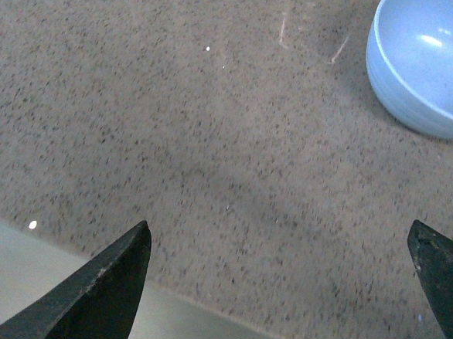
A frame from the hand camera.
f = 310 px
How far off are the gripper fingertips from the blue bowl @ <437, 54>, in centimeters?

26.6 cm

